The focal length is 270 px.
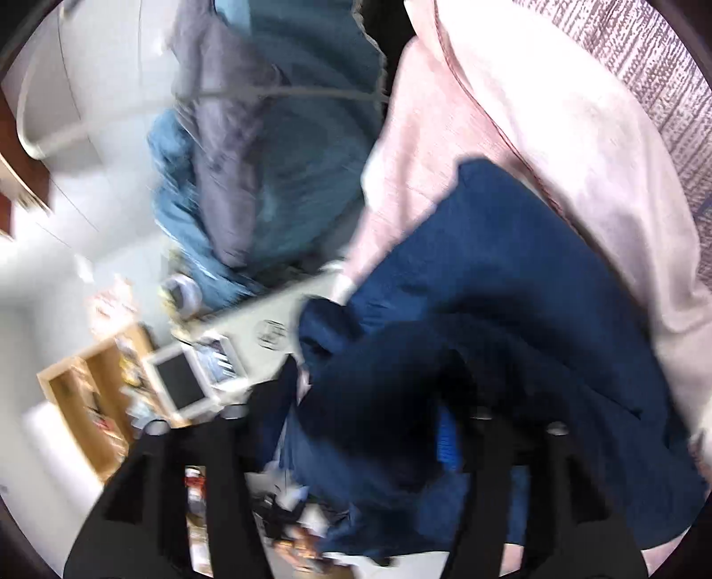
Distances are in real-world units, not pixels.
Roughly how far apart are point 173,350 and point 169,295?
0.907 meters

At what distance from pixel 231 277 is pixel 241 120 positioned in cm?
110.2

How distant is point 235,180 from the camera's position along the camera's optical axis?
508 mm

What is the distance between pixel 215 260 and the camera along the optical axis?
1300 millimetres

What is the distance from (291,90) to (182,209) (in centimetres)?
124.7

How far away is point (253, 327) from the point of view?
1.263 m

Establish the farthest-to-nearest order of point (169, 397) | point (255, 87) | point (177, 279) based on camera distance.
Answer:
point (177, 279) > point (169, 397) > point (255, 87)

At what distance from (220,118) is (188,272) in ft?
6.519

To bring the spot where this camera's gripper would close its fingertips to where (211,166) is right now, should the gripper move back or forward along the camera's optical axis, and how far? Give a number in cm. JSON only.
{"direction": "forward", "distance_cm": 31.8}

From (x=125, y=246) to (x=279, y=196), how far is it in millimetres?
2252

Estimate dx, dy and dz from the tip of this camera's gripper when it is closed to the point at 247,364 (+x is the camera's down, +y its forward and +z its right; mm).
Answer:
(321, 1084, -512)

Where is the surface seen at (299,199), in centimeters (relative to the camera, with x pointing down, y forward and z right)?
(-27.6, 79.8, -16.8)

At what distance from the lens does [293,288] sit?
4.563 feet

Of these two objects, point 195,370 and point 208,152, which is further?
point 195,370

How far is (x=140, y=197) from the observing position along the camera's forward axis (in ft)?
4.569

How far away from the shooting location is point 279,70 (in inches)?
12.59

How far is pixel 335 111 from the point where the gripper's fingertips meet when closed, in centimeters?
51.5

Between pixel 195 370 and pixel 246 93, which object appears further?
pixel 195 370

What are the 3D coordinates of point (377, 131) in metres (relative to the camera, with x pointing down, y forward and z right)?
(-0.399, 0.611, 0.058)

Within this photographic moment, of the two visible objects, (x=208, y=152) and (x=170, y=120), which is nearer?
(x=208, y=152)

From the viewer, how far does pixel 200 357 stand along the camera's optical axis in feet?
3.910

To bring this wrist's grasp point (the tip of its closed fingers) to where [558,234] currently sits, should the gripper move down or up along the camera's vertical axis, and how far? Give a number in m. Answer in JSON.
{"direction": "up", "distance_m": 0.057}

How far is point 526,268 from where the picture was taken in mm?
92

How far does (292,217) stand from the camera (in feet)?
3.046

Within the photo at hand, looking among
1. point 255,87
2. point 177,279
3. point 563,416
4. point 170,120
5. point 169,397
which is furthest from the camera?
point 177,279

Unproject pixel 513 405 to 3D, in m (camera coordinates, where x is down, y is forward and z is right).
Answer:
(0.038, 0.074, 0.053)

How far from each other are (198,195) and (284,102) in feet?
3.510
